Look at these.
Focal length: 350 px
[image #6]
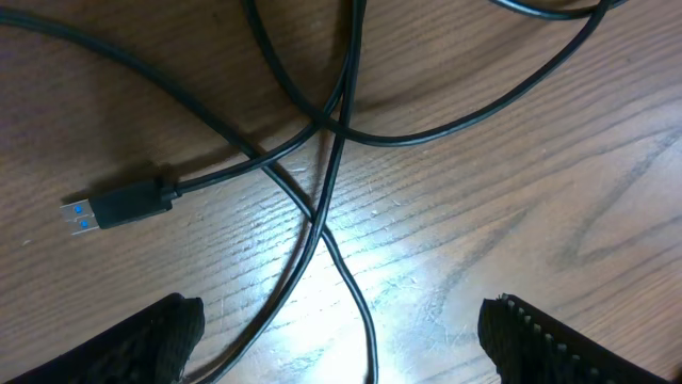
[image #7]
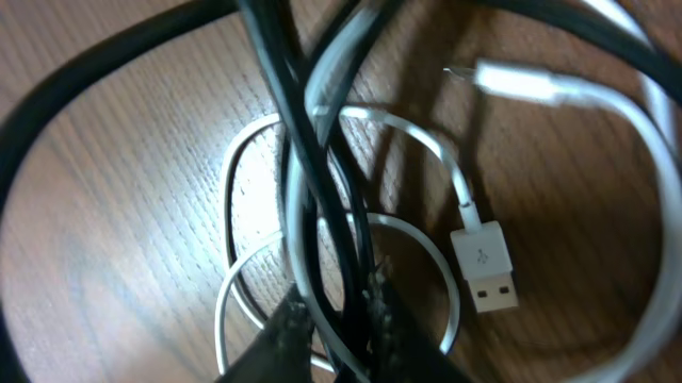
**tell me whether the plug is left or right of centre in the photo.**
right

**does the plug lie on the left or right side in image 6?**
left

